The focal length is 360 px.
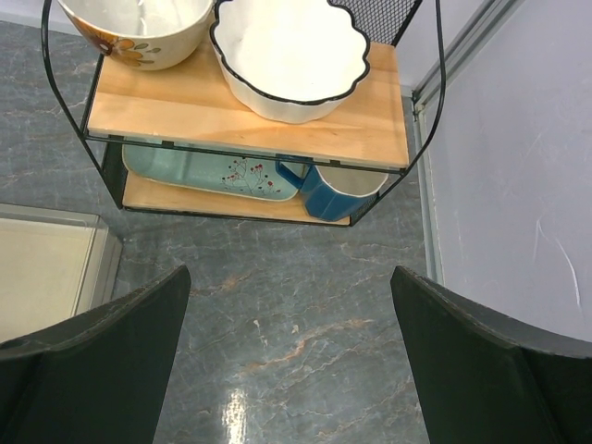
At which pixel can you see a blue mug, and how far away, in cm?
(338, 190), 36.8 cm

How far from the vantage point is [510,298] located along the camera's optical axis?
413 mm

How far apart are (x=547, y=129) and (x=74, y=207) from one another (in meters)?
0.543

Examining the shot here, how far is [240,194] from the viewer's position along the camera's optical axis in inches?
17.03

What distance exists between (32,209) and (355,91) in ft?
1.063

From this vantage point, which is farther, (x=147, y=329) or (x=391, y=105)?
(x=391, y=105)

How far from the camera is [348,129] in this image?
0.344 metres

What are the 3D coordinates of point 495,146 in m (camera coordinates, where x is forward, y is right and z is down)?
(0.455, 0.255, -0.096)

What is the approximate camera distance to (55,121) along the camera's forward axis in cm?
45.9

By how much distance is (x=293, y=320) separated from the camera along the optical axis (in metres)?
0.440

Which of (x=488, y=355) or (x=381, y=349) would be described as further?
(x=381, y=349)

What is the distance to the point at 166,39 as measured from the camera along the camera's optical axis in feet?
0.863

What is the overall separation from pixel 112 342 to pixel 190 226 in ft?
1.231

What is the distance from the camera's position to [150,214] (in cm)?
44.6

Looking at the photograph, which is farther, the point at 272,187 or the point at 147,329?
the point at 272,187

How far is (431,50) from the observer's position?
1.819ft

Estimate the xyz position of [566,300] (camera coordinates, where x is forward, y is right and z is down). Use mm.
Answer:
(347, 264, 75)

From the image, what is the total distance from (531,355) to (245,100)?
29.3 cm
